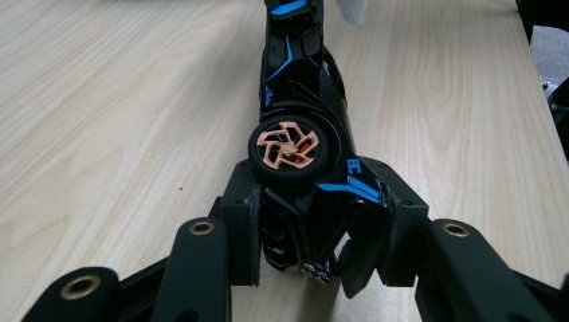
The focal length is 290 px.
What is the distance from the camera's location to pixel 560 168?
6.22 inches

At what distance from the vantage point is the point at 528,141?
16.9 centimetres

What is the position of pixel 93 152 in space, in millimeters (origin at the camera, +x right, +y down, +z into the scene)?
(-102, -5, 155)

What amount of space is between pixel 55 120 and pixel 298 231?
166mm

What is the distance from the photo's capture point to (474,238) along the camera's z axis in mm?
62

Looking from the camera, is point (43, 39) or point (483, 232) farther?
point (43, 39)

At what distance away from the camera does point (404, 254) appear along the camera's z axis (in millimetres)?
71

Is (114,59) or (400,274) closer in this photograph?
(400,274)

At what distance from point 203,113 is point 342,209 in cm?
12.1

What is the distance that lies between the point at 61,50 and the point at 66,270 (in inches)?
6.41

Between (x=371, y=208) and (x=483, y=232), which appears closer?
(x=371, y=208)

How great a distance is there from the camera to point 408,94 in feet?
0.617

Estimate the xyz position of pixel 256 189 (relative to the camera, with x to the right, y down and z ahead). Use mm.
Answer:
(-8, 8, 80)

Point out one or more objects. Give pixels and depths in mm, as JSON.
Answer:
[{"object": "black-and-blue toy car", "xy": [302, 126], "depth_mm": 90}]

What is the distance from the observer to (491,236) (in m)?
0.135

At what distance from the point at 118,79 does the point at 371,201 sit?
0.601ft

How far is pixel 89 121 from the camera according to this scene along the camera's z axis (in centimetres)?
16.7

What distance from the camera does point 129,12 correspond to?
0.233 m
